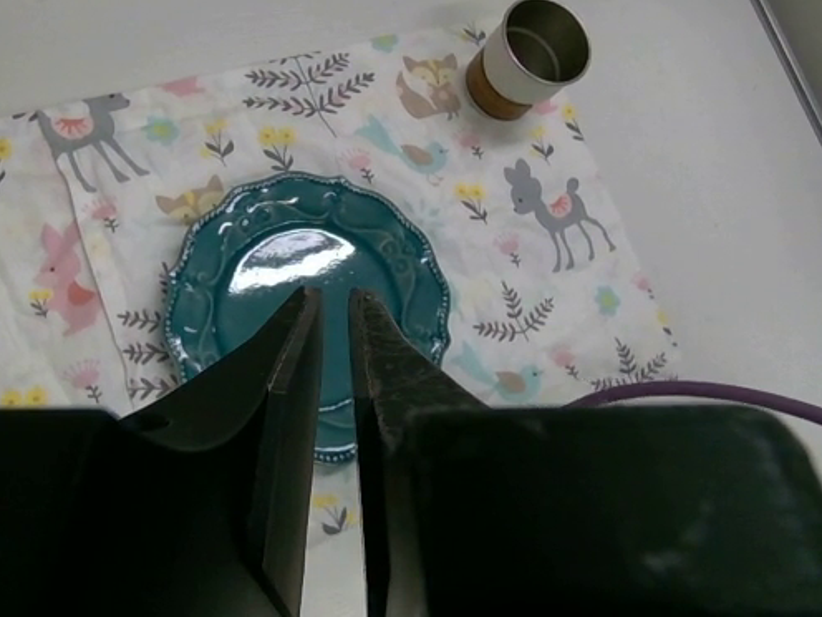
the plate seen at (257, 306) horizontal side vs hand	left
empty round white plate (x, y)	not in the image
